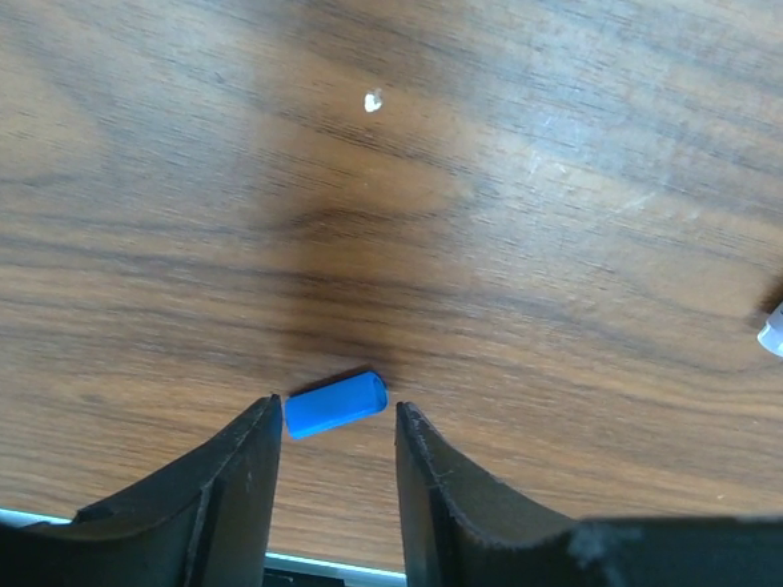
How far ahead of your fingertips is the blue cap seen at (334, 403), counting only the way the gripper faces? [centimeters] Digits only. 0.6
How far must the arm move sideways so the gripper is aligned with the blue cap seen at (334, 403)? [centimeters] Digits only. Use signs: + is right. -0.1
